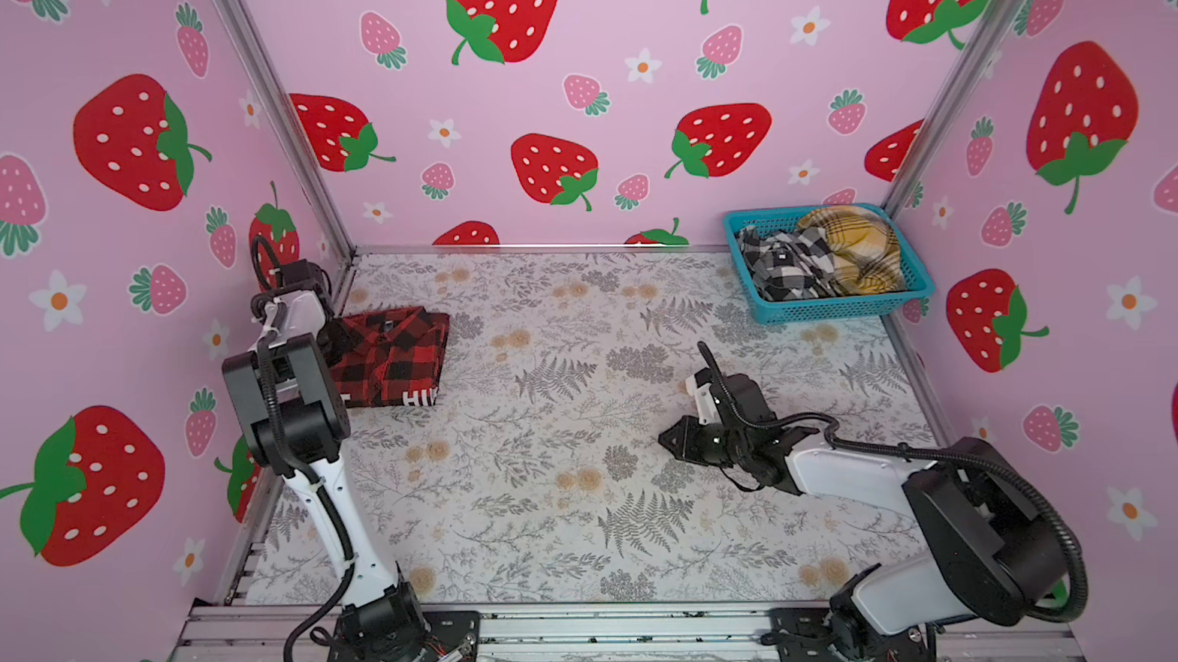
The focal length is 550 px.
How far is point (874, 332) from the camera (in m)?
1.098
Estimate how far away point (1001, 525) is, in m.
0.475
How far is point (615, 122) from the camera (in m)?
1.037
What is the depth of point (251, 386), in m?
0.575
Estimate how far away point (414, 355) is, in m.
1.011
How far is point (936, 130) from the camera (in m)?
1.010
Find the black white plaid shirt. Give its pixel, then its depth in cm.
(783, 266), 106.4 cm
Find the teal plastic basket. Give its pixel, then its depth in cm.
(811, 262), 109.0 cm
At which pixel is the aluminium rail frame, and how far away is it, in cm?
(226, 661), 74.1 cm
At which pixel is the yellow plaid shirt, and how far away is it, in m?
(865, 254), 1.086 m
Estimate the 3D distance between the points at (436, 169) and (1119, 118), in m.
1.053
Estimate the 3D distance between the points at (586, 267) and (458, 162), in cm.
34.6
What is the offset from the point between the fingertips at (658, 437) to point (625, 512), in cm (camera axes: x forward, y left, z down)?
-4.1, 5.8, 10.8
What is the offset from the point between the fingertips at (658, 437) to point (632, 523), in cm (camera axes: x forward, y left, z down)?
-5.3, 4.8, 12.1
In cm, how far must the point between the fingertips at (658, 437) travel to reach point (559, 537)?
22.2
